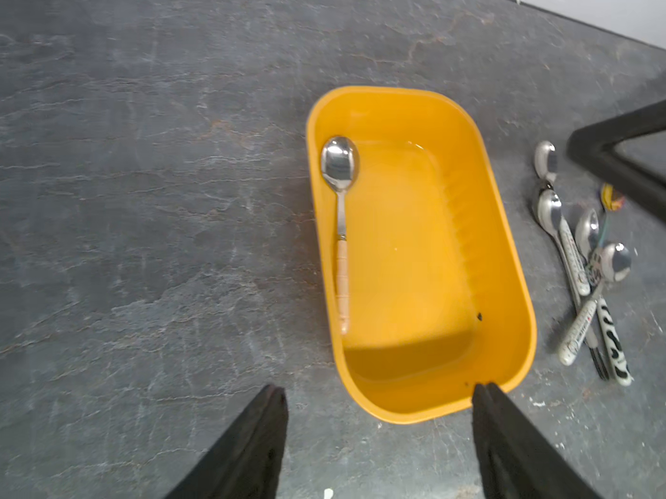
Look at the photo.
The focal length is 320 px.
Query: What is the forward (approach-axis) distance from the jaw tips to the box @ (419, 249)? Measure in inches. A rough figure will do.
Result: 8 in
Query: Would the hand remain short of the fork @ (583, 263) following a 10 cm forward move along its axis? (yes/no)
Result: yes
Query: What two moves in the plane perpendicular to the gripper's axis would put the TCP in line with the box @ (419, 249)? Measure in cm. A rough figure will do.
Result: right 4 cm; down 8 cm
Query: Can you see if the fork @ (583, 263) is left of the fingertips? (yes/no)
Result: no
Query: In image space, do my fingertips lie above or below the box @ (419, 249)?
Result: below
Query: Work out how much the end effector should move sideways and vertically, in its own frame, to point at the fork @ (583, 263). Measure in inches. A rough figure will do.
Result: right 10 in; down 5 in
